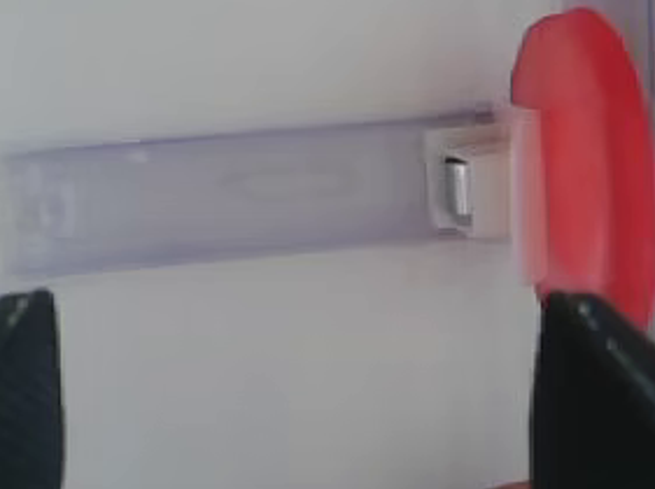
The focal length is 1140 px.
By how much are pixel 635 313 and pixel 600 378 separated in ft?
0.458

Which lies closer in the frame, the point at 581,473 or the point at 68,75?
the point at 581,473

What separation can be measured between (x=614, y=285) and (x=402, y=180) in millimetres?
83

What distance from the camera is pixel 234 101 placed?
295 mm

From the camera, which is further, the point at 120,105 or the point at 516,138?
the point at 120,105

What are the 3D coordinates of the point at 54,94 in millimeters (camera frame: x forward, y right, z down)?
(289, -70, -38)

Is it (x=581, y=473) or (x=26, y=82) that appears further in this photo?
(x=26, y=82)

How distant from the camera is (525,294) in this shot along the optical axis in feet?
1.044

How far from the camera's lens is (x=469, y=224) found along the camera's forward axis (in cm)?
27.6

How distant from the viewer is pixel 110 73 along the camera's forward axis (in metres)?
0.289

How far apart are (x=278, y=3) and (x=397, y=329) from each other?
94 millimetres

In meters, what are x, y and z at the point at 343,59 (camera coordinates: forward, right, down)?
(0.296, 0.004, -0.048)

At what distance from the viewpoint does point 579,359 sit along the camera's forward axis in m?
0.106

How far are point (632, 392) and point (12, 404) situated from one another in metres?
0.052

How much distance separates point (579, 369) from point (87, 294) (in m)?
0.214

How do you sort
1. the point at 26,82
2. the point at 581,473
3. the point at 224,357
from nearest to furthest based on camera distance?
the point at 581,473, the point at 26,82, the point at 224,357

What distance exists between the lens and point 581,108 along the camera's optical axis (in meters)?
0.237

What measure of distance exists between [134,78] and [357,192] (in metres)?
0.066

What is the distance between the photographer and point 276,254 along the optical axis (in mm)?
307

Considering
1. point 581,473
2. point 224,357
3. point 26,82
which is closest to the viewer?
point 581,473

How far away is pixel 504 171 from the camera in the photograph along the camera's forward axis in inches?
10.33

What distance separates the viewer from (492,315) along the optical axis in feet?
1.045

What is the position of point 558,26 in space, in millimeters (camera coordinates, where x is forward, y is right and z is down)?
(248, 51, -47)
